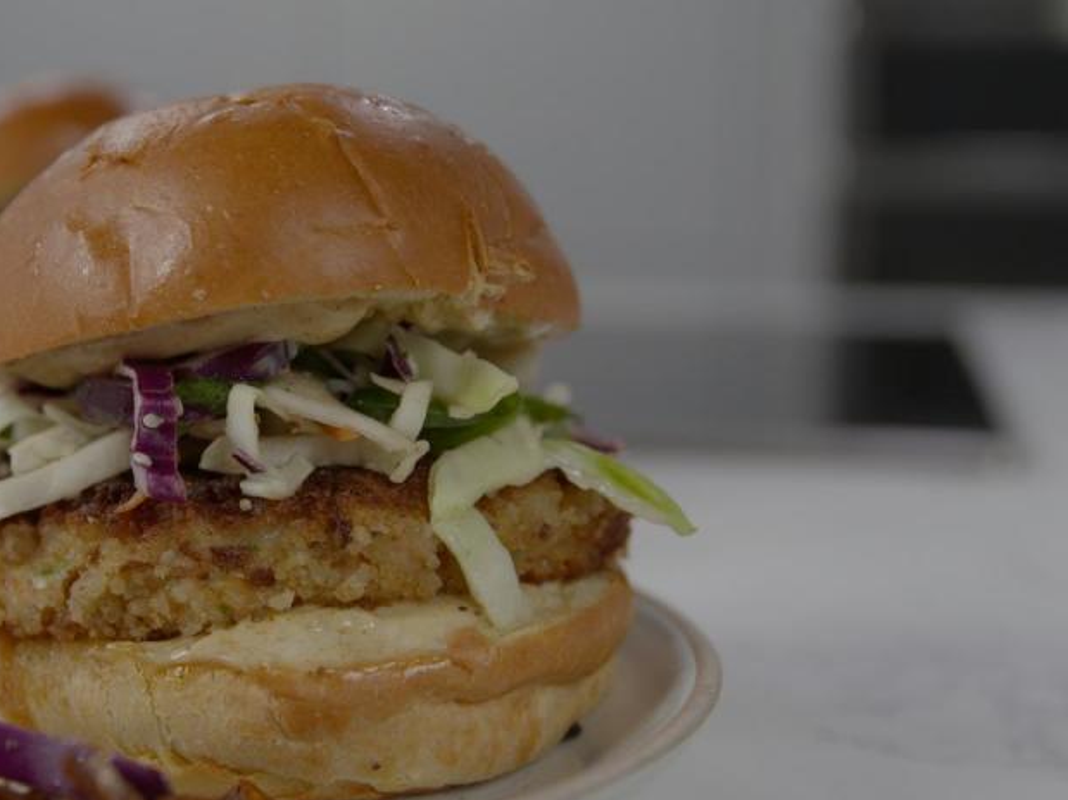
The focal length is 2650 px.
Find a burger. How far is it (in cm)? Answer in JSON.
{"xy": [278, 457], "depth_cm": 42.1}
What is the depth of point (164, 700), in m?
0.41
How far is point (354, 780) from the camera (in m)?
0.41
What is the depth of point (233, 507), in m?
0.42
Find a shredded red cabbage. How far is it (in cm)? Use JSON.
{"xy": [42, 757], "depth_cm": 37.3}
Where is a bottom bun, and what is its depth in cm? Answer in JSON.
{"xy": [320, 695], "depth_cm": 40.4}
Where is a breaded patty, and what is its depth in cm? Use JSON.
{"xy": [249, 552], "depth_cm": 41.4}
